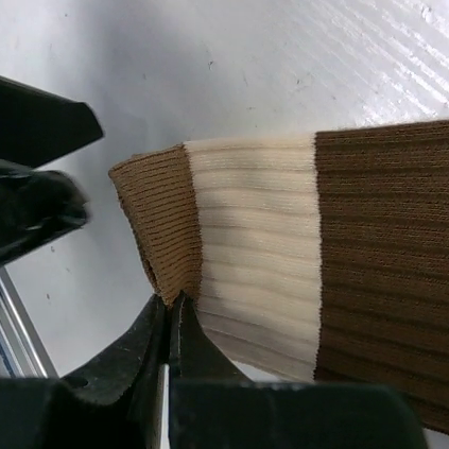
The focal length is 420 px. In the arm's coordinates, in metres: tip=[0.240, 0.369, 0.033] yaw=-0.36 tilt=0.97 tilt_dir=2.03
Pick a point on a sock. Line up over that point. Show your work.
Sock: pixel (340, 255)
Where the gripper would land: (195, 295)
Offset right in the picture ≈ 0.054 m
Offset up in the picture ≈ 0.027 m
Picture right, in the arm's axes = (cos(yaw), sin(yaw)) = (cos(-0.36), sin(-0.36)) = (0.936, -0.352)
Picture up, in the arm's axes = (-sin(yaw), cos(yaw)) = (0.352, 0.936)
Move = offset right * picture right + offset up * picture up = 0.054 * (0.936, -0.352) + 0.027 * (0.352, 0.936) = (0.060, 0.006) m
New position = tip + move = (0.240, 0.369) + (0.060, 0.006) = (0.300, 0.375) m
Length of the move = sqrt(0.060^2 + 0.006^2) = 0.060 m
Lined up before the move (within 0.02 m)? 0.060 >= 0.02, so no
